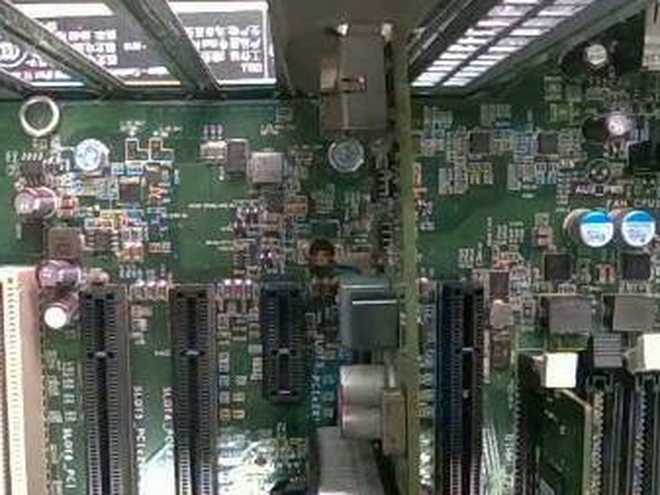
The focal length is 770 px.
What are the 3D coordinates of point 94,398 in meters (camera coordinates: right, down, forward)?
(-0.055, 0.035, 0.177)

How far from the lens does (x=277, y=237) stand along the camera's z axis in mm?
179

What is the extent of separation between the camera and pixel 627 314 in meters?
0.179

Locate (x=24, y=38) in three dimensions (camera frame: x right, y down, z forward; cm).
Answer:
(-4.7, -3.2, 11.8)

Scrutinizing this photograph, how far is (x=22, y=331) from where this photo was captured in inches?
6.49

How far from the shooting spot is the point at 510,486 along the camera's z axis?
0.604ft

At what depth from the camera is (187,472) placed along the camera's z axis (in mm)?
179

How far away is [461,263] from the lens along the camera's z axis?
181mm

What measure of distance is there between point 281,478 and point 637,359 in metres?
0.085

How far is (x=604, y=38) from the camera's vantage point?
0.564 ft

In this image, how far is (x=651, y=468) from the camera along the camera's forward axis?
18.1cm

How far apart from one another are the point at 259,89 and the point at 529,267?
0.075 meters

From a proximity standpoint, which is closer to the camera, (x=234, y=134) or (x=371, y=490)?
(x=371, y=490)

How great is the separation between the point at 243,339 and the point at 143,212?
37mm

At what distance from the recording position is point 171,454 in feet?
0.589

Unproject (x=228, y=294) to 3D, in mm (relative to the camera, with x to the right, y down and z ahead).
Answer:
(-24, 11, 179)

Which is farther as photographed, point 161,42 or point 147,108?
point 147,108

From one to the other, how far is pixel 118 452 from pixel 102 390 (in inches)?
0.61

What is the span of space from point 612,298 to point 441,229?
42 millimetres

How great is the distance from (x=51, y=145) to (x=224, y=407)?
0.238ft

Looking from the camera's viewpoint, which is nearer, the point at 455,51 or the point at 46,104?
the point at 455,51
